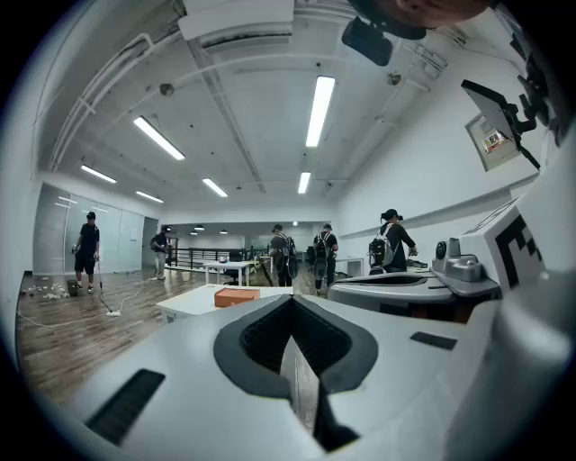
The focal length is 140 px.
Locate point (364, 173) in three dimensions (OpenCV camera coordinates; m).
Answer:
(1.820, -1.351, 2.939)

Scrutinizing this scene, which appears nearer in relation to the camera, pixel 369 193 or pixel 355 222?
pixel 369 193

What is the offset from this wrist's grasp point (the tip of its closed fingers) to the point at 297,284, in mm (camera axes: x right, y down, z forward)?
(211, 1562, 3699)

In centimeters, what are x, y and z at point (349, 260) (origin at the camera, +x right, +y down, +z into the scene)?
(161.0, 86.1, 345.9)

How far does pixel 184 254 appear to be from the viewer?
4.867 meters

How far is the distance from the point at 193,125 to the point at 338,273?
564.3 cm

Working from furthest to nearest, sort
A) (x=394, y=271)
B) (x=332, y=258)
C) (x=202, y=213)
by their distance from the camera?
(x=202, y=213), (x=332, y=258), (x=394, y=271)

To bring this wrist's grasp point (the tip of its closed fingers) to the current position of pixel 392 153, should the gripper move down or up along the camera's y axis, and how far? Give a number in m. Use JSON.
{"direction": "up", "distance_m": 1.412}

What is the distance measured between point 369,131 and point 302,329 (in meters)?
3.041

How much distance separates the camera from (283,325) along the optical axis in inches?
3.54

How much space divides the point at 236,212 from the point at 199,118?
3508mm

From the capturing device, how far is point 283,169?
3.830 metres

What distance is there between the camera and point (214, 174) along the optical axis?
3.949 meters

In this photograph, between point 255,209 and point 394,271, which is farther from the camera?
point 255,209

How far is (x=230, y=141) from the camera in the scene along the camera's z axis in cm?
271.2

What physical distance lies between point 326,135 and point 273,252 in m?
2.681

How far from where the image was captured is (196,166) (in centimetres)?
343.0

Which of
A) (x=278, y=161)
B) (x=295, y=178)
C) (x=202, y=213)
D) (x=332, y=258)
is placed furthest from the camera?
(x=202, y=213)

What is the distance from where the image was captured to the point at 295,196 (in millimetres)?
5196

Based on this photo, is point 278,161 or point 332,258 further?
point 278,161

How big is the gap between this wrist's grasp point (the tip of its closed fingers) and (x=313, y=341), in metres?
0.043

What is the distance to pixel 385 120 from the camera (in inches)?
60.73

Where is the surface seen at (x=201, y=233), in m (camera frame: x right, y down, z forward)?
(-3.858, 0.211, 5.319)

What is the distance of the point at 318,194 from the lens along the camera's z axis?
5.206 m

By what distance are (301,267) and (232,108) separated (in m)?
5.858

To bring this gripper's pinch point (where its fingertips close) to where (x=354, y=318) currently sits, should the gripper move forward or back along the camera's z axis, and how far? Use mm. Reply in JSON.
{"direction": "back", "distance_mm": 48}

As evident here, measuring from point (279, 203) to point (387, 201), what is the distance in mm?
3719
